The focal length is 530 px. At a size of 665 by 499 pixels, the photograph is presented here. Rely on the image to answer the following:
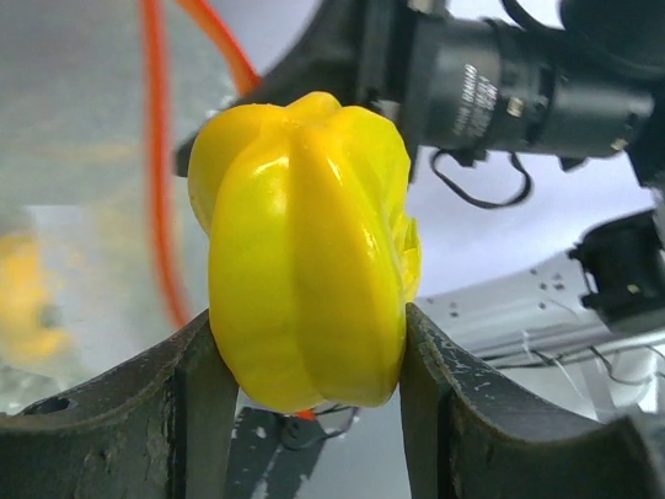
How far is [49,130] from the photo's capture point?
0.462 meters

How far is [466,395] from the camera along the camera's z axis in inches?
3.14

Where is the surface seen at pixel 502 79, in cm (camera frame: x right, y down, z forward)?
(6.8, -6.8, 21.1)

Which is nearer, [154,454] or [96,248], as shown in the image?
[154,454]

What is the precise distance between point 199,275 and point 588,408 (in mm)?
729

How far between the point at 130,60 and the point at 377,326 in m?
0.562

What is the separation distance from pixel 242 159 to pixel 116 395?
0.046 meters

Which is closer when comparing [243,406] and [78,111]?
[78,111]

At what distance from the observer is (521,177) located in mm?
754

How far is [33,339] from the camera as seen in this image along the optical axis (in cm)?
39.5

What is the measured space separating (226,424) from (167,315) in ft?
1.344

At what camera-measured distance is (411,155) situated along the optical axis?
0.710 ft

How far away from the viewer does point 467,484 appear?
64 millimetres

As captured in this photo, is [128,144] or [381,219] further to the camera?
[128,144]

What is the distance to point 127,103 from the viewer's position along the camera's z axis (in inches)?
21.52

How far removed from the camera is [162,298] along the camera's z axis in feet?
1.673

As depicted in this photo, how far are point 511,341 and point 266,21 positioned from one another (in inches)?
21.66

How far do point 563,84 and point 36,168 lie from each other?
407 mm

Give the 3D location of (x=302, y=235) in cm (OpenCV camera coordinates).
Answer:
(-0.5, -0.3, 10.0)

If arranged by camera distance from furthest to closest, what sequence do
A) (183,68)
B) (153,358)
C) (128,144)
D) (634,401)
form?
(634,401) > (183,68) > (128,144) > (153,358)

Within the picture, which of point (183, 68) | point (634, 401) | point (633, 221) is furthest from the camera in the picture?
point (634, 401)

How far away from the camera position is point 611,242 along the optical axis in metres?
0.467

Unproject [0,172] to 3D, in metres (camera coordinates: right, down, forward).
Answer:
(-0.258, -0.060, 0.413)
